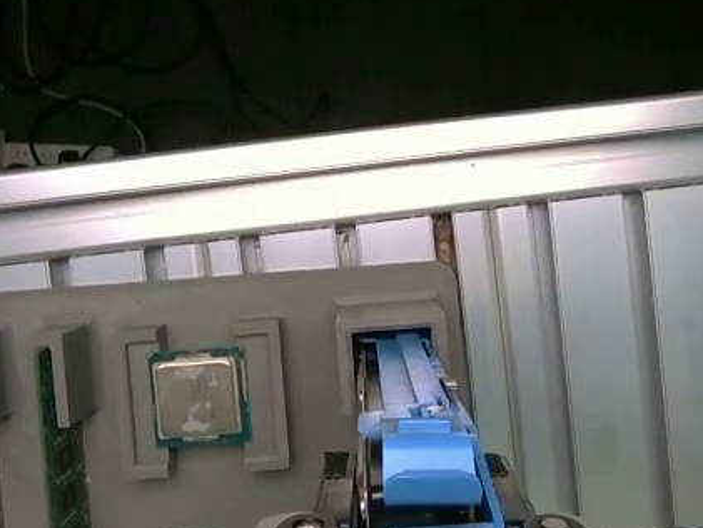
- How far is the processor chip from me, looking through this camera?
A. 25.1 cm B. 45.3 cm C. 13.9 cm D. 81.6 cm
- A.
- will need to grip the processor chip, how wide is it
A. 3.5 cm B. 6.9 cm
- A.
